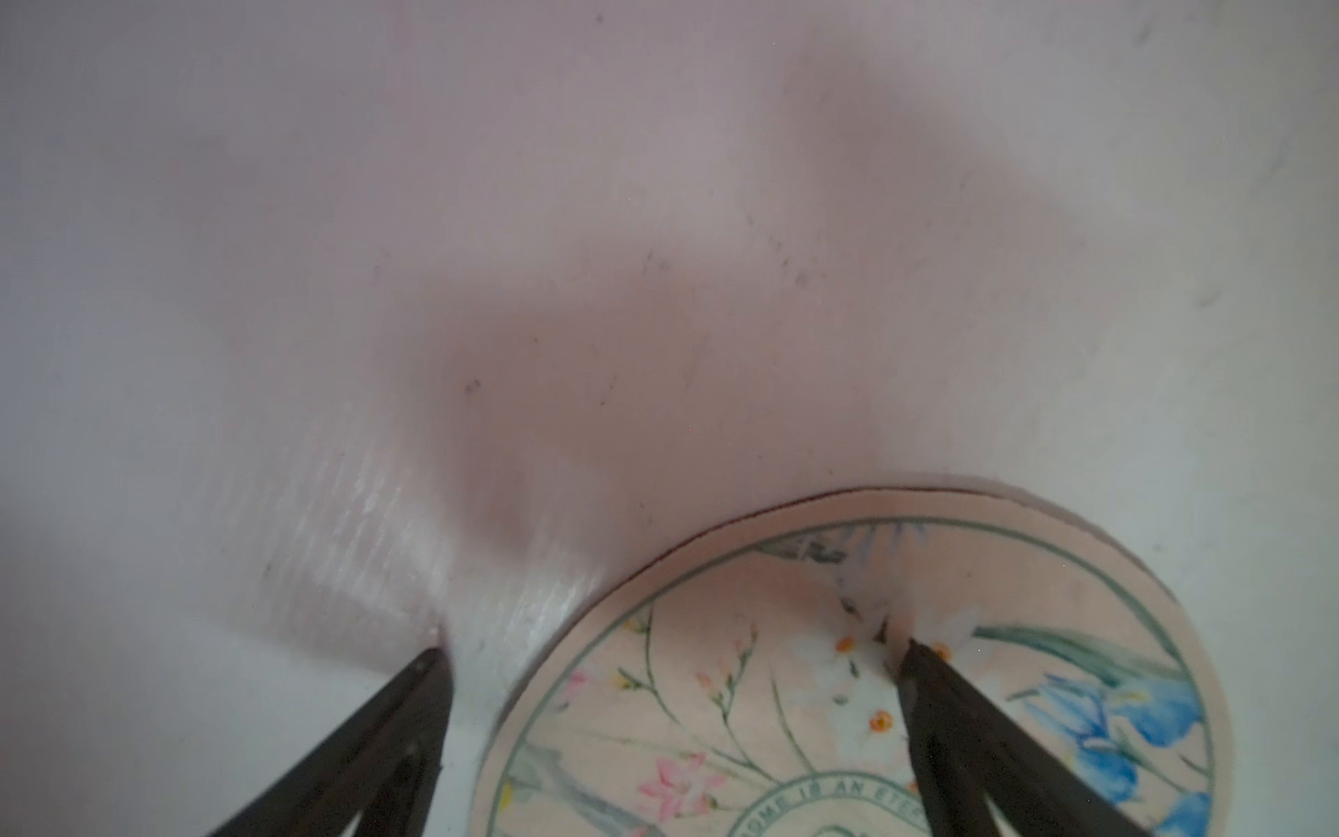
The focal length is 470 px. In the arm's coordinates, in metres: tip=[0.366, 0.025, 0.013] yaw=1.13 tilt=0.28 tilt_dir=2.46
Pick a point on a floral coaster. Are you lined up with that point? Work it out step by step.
Floral coaster: pixel (708, 713)
Going straight down, the gripper lands at: (668, 668)
Error right in the picture ~ 0.009 m
Error up in the picture ~ -0.011 m
Picture right, in the arm's axes = (cos(yaw), sin(yaw)) = (cos(1.13), sin(1.13)) = (0.427, 0.904)
Picture up, in the arm's axes = (-sin(yaw), cos(yaw)) = (-0.904, 0.427)
Move = error right * picture right + error up * picture up = 0.009 * (0.427, 0.904) + (-0.011) * (-0.904, 0.427) = (0.014, 0.003) m
Target = tip + move = (0.366, 0.025) + (0.014, 0.003) = (0.380, 0.028) m
Length of the move = sqrt(0.014**2 + 0.003**2) = 0.014 m
Lined up (within 0.02 m)? 0.014 < 0.02, so yes
